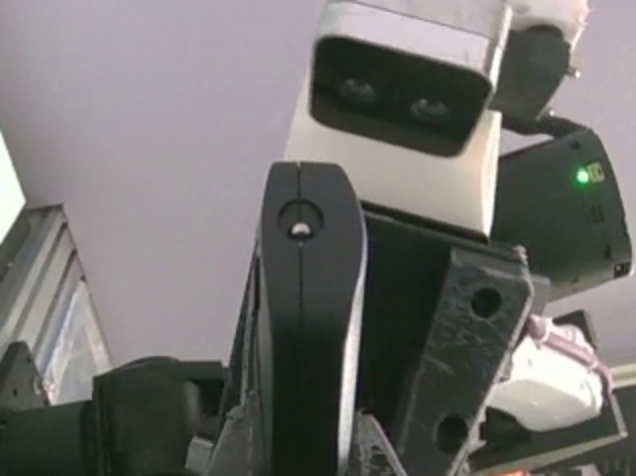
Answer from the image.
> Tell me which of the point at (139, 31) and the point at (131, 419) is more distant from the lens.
The point at (139, 31).
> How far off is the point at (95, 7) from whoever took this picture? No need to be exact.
~67 centimeters.
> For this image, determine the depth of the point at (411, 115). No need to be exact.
~21 centimeters.
